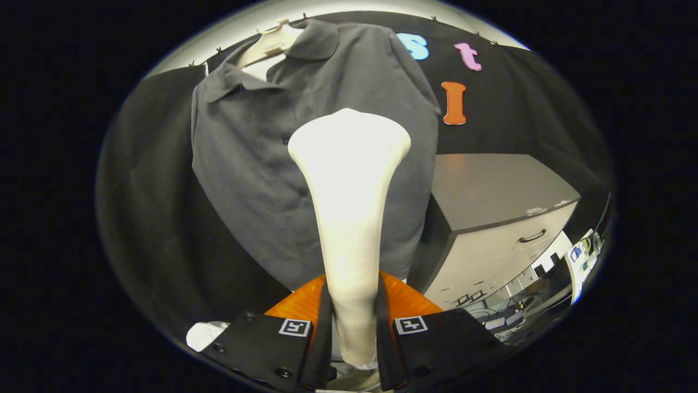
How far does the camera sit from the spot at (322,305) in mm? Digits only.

92

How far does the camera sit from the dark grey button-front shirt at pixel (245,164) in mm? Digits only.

256

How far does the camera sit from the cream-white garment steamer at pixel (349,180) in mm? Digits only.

107

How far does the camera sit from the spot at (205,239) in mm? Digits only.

587

